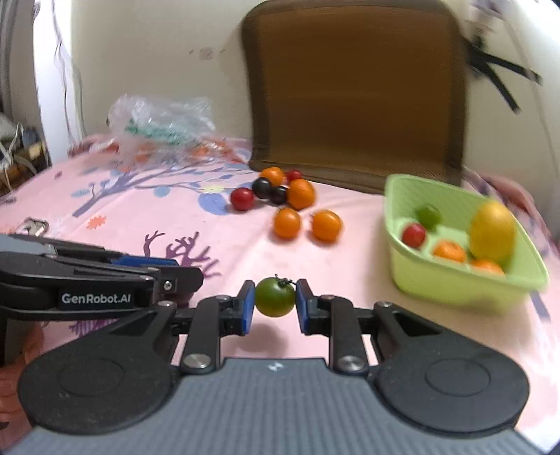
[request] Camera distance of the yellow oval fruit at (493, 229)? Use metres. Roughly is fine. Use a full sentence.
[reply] The yellow oval fruit at (493, 229) lies at roughly 0.19m from the camera.
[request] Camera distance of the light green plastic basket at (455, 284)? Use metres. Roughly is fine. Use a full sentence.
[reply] The light green plastic basket at (455, 284) lies at roughly 0.16m from the camera.
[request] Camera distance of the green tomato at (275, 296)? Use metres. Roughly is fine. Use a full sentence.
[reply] The green tomato at (275, 296) lies at roughly 0.13m from the camera.
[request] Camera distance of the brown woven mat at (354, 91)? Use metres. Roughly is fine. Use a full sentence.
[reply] The brown woven mat at (354, 91) lies at roughly 0.37m from the camera.
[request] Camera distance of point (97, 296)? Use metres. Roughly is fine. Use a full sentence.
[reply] Point (97, 296) lies at roughly 0.09m from the camera.
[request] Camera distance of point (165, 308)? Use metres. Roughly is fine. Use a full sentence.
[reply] Point (165, 308) lies at roughly 0.08m from the camera.
